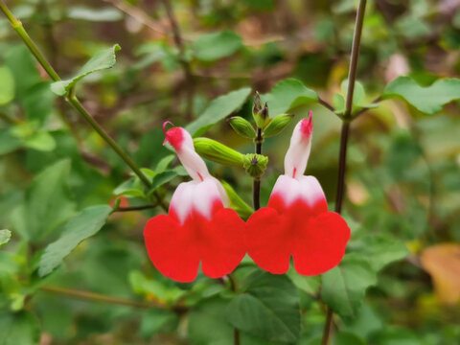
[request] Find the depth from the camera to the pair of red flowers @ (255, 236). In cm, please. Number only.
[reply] 13.2
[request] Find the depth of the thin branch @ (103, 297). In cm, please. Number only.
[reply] 20.7
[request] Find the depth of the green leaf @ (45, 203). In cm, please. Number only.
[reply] 18.9
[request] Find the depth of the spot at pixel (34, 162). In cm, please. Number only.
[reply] 21.1
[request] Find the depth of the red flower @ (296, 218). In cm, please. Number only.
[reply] 13.4
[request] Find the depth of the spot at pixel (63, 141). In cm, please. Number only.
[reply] 20.9
